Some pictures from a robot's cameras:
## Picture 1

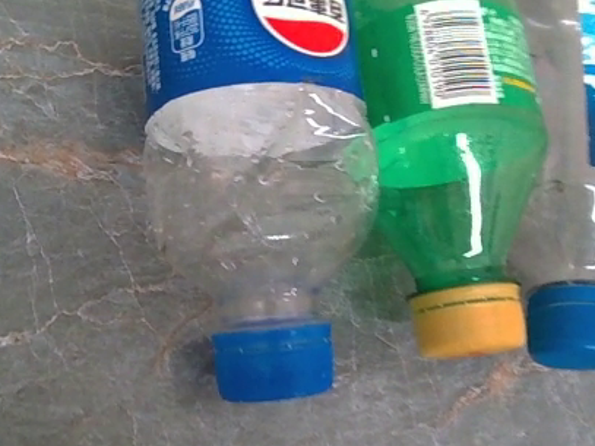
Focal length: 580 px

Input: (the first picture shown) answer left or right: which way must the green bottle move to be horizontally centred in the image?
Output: left
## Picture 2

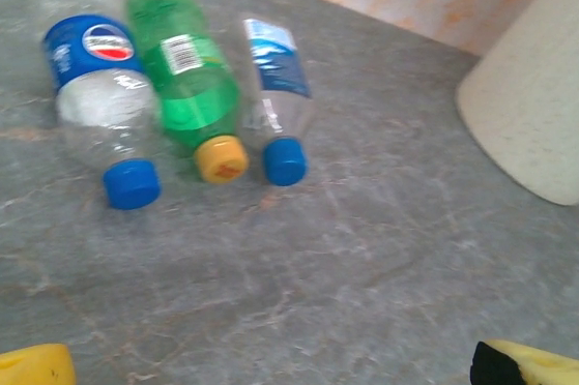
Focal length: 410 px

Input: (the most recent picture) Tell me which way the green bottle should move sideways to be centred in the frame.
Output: right
